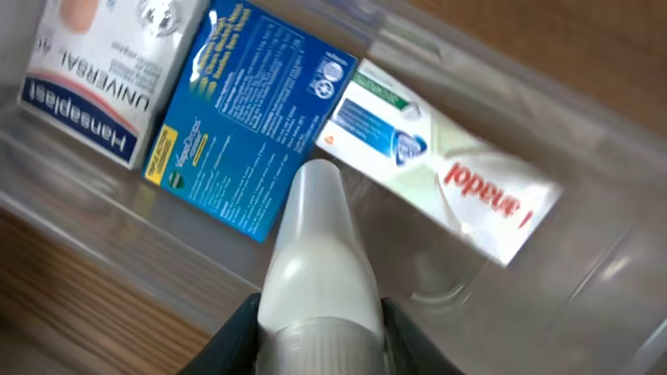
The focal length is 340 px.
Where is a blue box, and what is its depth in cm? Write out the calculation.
Position in the image: (263, 81)
Edges: (194, 205), (289, 25)
Size in pixels = sqrt((289 - 194)**2 + (205 - 25)**2) = 204 px
Actual size ~ 10.8 cm
Distance = focal length * actual size / size in pixels = 340 * 10.8 / 204 = 18.0 cm
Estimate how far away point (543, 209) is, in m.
0.17
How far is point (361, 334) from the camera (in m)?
0.08
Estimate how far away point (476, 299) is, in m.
0.21
